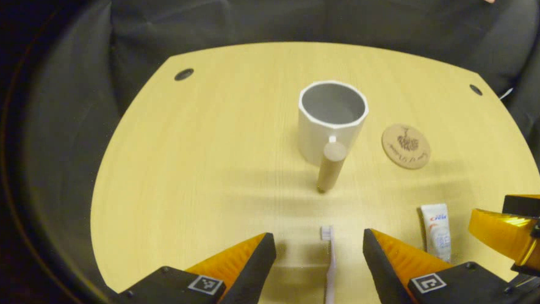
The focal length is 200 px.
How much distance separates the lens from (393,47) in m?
0.47

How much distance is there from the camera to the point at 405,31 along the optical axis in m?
0.40

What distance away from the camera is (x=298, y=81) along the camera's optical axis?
37.8 cm

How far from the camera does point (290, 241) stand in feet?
0.73

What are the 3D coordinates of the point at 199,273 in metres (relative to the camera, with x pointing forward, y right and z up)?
(0.086, -0.045, -0.077)

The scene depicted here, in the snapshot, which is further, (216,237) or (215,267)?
(216,237)

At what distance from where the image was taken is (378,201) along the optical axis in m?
0.23

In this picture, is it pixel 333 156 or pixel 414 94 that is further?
pixel 414 94

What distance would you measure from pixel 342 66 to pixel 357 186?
32.5 cm

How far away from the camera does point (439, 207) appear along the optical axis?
192mm

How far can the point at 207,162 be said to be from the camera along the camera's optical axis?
1.001 ft

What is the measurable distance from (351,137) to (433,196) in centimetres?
18.1

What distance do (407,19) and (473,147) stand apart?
0.49 meters

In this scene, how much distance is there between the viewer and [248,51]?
1.591 feet

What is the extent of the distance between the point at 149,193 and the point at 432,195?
466 millimetres

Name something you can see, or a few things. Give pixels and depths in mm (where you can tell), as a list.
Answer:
- toothbrush (329, 278)
- desktop (197, 171): 298 mm
- toothpaste (436, 231): 175 mm

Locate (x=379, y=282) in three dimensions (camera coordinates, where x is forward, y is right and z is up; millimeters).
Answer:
(77, 59, -90)

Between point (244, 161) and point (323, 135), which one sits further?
point (244, 161)
